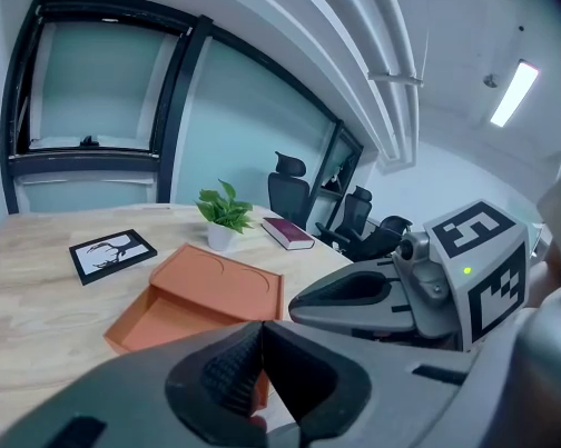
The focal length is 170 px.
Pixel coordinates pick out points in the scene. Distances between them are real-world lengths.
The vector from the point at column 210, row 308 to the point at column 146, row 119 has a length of 47 inches.
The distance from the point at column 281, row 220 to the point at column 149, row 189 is 33 inches.
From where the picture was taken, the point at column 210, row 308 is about 10 inches away.
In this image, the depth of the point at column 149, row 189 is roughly 34 inches.
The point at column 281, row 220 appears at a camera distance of 34 inches.
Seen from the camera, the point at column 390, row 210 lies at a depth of 119 inches.
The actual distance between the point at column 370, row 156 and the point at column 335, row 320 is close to 117 inches.
